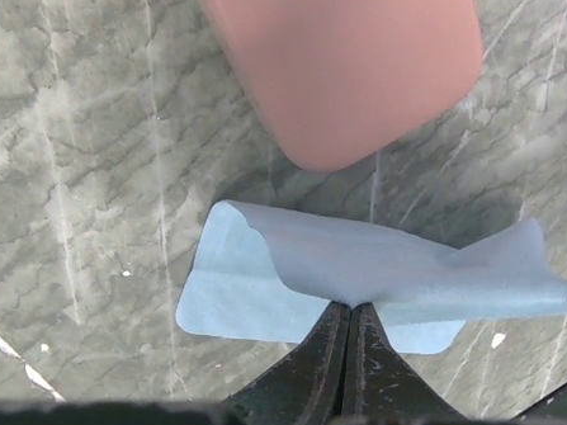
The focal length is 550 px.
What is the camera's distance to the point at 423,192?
0.698 ft

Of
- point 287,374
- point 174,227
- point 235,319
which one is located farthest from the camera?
point 235,319

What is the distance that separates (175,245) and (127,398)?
6.6cm

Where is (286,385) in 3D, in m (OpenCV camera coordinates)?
(0.001, 0.027, 0.086)

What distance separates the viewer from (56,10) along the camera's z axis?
0.503ft

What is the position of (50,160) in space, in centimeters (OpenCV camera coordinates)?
(-6.5, -1.4, 16.9)

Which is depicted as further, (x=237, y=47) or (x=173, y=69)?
(x=173, y=69)

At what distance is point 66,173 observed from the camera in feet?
0.563

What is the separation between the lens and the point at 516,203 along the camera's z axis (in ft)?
0.759

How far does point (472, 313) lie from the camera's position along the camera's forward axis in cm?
17.5

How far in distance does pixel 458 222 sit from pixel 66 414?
208 millimetres

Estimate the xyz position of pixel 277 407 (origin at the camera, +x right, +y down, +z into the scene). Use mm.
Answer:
(-1, 28, 77)

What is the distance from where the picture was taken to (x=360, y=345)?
4.11 inches

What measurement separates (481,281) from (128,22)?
13.0 cm

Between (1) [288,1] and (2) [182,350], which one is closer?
(1) [288,1]

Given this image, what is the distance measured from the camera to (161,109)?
0.171 m

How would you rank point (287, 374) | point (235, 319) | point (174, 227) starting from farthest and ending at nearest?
point (235, 319) → point (174, 227) → point (287, 374)

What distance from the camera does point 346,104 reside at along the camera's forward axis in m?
0.155

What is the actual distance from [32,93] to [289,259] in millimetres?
81

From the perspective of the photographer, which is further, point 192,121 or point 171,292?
point 171,292

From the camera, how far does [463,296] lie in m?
0.168

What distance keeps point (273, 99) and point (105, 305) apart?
3.70 inches

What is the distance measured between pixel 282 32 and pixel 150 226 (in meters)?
0.079
